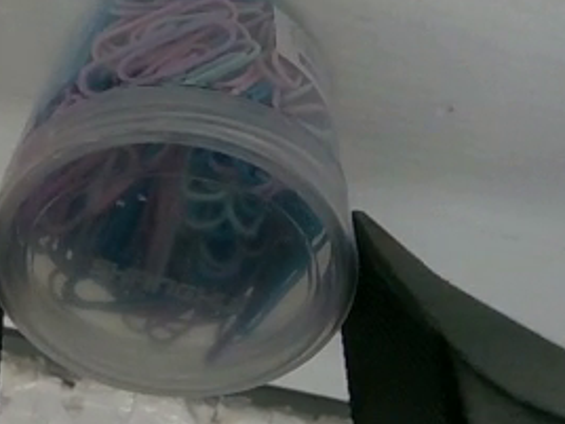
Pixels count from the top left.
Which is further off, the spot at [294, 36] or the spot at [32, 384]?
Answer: The spot at [32, 384].
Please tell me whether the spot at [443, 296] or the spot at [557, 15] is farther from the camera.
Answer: The spot at [557, 15].
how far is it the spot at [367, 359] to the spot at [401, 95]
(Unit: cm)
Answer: 6.8 centimeters.
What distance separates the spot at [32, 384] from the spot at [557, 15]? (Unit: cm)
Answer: 15.6 centimeters.
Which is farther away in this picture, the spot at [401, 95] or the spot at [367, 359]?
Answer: The spot at [401, 95].
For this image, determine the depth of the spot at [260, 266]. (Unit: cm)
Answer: 13.4 centimeters.
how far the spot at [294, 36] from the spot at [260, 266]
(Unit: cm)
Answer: 4.3 centimeters.
